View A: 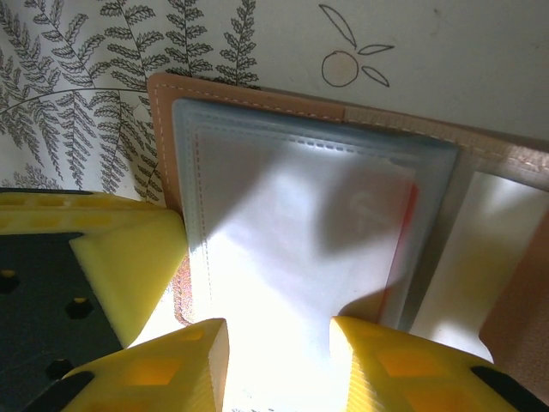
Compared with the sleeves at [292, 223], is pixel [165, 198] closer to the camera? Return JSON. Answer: {"answer": false}
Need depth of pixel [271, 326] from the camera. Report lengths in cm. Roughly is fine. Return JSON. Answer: {"answer_cm": 11}
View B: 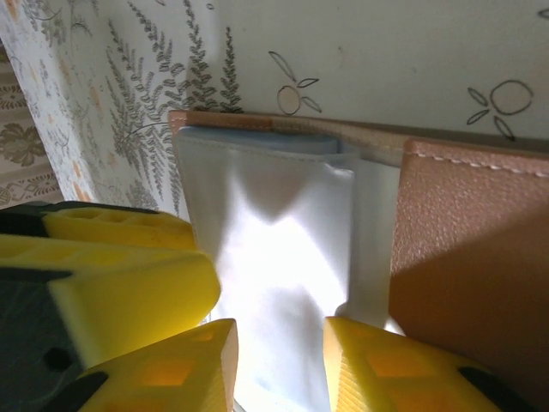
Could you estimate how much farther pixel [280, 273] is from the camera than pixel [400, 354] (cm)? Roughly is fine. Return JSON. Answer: {"answer_cm": 3}
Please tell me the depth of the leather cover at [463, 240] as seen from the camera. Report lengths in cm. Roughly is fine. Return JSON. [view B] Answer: {"answer_cm": 6}
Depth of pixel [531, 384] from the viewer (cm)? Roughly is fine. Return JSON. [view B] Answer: {"answer_cm": 6}
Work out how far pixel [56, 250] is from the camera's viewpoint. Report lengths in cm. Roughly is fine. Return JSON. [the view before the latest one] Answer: {"answer_cm": 8}
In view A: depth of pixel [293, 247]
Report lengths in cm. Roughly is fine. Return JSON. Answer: {"answer_cm": 9}
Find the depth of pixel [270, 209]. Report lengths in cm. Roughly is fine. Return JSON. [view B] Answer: {"answer_cm": 9}
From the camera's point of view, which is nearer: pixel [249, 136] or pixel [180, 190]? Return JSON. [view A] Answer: {"answer": "pixel [249, 136]"}
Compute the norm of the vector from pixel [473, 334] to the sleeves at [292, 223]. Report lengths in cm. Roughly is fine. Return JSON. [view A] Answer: {"answer_cm": 5}
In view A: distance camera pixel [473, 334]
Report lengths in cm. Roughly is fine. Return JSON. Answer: {"answer_cm": 9}
